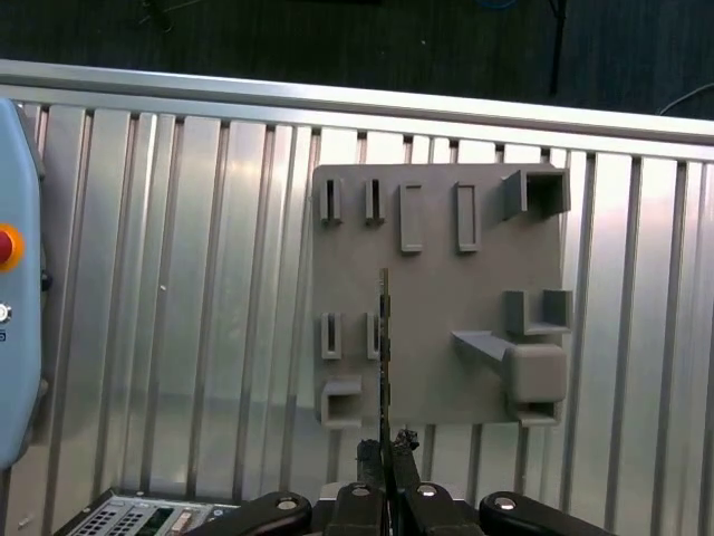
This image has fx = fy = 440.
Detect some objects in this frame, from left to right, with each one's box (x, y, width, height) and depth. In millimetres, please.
1. gray plastic board: [312, 164, 257, 264]; 370 mm
2. gray plastic hammer-shaped part: [452, 332, 116, 92]; 229 mm

